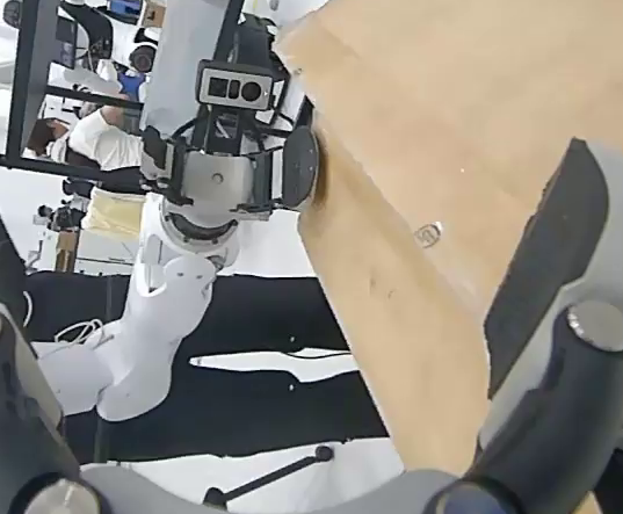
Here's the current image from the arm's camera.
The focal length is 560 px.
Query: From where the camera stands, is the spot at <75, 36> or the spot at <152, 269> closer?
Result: the spot at <152, 269>
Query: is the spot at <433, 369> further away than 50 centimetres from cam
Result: no
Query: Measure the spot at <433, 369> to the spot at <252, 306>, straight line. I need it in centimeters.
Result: 69.6 centimetres
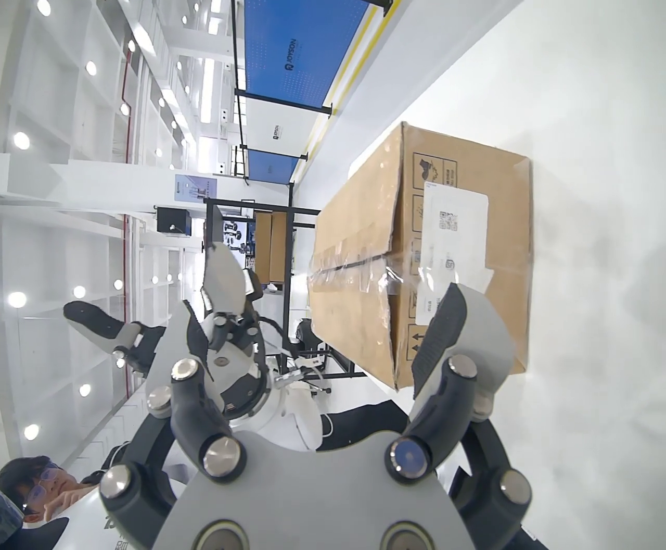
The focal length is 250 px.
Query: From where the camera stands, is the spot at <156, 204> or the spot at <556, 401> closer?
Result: the spot at <556, 401>
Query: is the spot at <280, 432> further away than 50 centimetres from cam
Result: no
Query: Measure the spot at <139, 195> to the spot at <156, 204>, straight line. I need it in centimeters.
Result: 24.5 centimetres
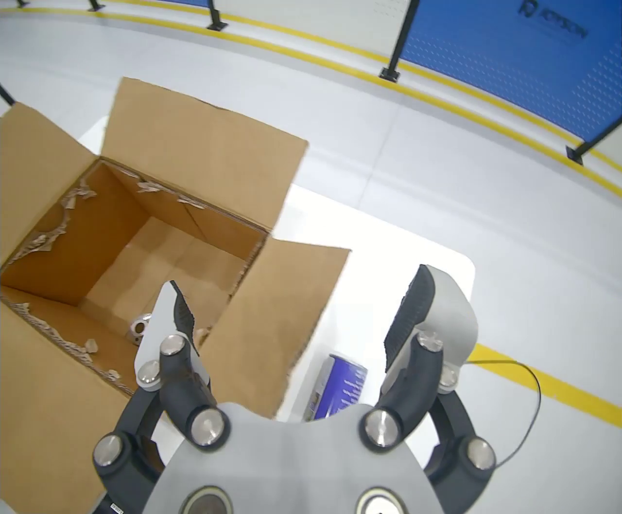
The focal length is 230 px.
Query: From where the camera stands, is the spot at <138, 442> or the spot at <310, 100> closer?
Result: the spot at <138, 442>
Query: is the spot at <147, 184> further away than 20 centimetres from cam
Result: yes
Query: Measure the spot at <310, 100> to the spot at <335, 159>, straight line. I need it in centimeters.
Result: 55.9 centimetres
